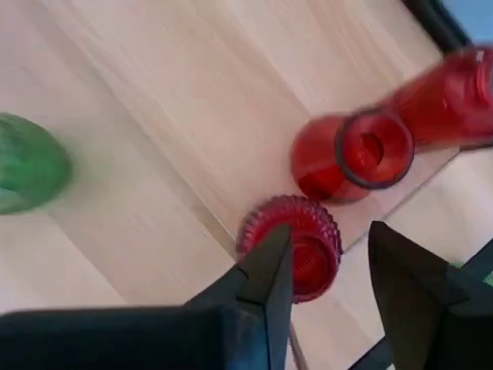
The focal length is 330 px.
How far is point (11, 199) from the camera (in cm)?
22.6
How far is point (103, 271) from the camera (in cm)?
28.9
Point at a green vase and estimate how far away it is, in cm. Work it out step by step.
Pixel: (17, 159)
Edge pixels: (18, 116), (18, 211)
Size in the image = 211 − 116 = 95 px
Real size ≈ 6.7 cm
Depth = focal length × real size ÷ size in the image = 330 × 6.7 ÷ 95 = 23.3 cm
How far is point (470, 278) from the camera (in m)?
0.069
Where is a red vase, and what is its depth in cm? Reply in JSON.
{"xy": [352, 149], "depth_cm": 18.2}
